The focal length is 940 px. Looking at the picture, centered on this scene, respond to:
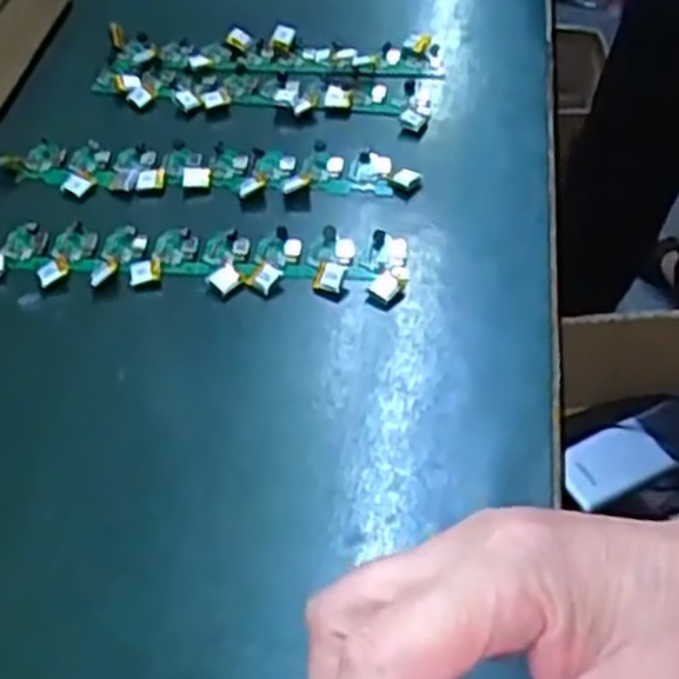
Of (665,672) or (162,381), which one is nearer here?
(665,672)

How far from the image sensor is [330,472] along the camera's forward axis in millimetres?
412

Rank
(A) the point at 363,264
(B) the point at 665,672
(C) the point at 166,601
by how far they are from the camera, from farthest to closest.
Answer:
(A) the point at 363,264 > (C) the point at 166,601 > (B) the point at 665,672

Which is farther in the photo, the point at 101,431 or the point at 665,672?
the point at 101,431

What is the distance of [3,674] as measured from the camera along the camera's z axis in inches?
14.10

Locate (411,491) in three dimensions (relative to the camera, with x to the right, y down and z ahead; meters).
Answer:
(0.031, 0.065, 0.402)

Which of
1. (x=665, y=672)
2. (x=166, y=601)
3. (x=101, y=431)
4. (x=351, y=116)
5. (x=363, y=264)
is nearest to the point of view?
(x=665, y=672)

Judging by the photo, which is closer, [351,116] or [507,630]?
[507,630]

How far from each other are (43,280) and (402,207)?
0.20 meters

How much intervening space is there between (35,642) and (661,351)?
1.576 feet

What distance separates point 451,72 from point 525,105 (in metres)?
0.06

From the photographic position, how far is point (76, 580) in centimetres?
38.5

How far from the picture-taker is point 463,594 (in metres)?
0.22

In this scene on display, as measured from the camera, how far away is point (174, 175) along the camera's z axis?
56.0 centimetres

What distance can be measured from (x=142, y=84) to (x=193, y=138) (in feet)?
0.18

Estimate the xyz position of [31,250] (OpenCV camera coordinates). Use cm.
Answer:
(-17.0, -4.9, 52.0)

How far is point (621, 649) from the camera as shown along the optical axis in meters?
0.22

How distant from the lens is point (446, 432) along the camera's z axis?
424 millimetres

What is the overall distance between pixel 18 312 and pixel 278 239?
0.14 meters

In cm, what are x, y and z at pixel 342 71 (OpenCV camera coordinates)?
(0.2, -17.5, 61.9)

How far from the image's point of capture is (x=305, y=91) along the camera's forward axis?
0.61 metres

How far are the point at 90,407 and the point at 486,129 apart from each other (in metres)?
0.29

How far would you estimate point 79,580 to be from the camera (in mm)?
385
